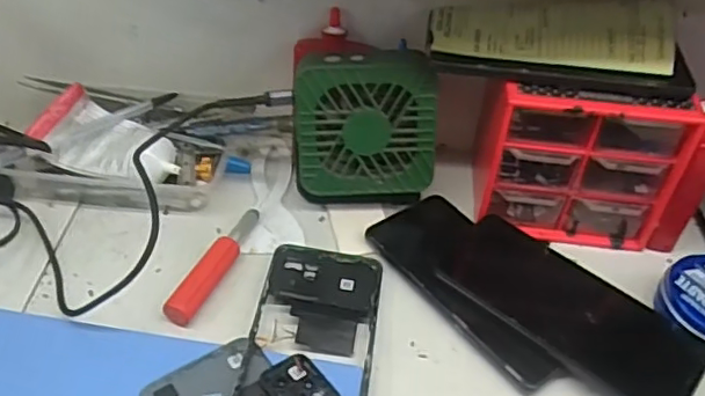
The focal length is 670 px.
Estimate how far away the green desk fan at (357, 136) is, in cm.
48.4
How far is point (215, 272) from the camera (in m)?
0.442
